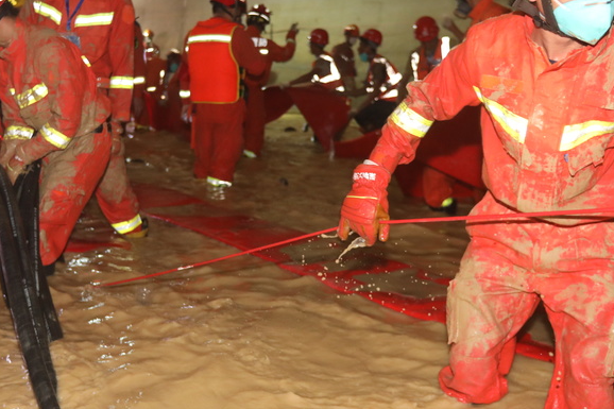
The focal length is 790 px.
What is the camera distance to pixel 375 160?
3101 millimetres

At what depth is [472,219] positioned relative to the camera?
10.1ft

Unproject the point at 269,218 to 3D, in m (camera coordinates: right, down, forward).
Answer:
(-0.32, 0.11, 6.56)

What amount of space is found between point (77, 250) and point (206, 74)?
3066mm

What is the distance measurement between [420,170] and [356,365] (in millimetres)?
3871

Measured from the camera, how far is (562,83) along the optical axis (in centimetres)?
278

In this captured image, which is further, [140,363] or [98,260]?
[98,260]

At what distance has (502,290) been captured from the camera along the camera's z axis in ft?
10.1

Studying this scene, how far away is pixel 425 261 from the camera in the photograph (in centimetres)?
542

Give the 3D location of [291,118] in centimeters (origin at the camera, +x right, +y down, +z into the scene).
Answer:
(-29, -159, 1465)

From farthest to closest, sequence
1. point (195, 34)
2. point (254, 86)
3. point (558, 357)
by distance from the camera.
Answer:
1. point (254, 86)
2. point (195, 34)
3. point (558, 357)

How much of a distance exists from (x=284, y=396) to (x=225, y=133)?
500 centimetres

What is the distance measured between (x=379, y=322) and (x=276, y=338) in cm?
62

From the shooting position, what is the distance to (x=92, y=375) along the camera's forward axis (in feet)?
10.9

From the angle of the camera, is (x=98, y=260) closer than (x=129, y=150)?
Yes

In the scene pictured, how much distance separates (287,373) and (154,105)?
9601 millimetres

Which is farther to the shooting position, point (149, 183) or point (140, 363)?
point (149, 183)

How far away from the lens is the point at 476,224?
10.4 feet

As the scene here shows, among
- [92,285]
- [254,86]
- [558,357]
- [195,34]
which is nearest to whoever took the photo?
[558,357]

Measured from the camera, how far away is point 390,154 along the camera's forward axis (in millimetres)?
3123

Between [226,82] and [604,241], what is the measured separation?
5.44 metres

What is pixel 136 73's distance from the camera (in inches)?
376

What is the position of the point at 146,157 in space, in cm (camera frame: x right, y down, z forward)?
(-200, -58, 971)
